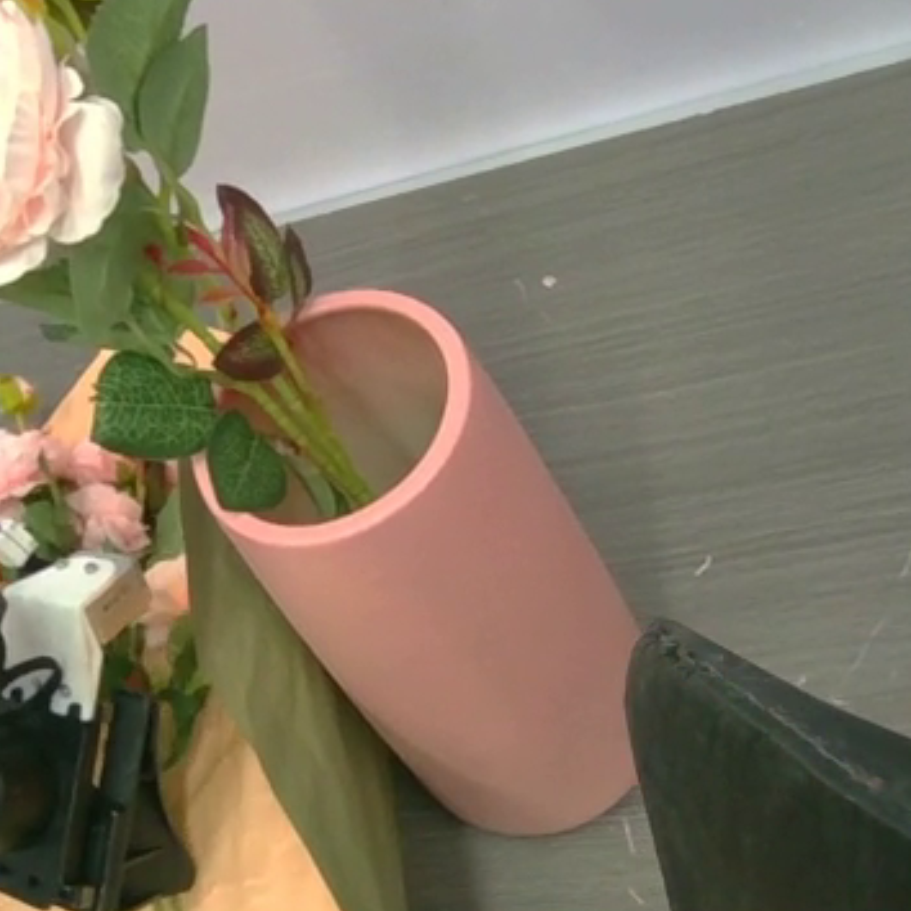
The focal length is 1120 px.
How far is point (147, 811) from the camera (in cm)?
51.9
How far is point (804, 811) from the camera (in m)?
0.10
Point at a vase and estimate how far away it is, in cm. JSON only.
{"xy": [441, 588], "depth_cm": 32.6}
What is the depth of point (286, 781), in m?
0.38
